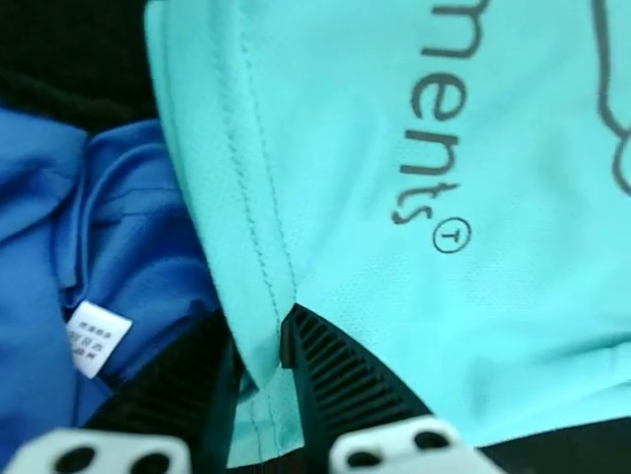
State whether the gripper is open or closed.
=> The gripper is closed, pinching the edge of some fabric.
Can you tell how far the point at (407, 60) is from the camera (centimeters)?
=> 13.8
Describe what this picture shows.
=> A black gripper pinches the stitched edge of a turquoise fabric item with dark printed lettering, next to a blue cloth with a white tag on a dark surface.
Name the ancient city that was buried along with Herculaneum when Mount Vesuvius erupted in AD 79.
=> Pompeii was buried along with Herculaneum in that eruption.
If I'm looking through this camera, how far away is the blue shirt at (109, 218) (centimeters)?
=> 12.9
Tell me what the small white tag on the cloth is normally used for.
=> Giving size or care information
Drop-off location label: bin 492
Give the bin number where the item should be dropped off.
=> The item should go in bin 492.
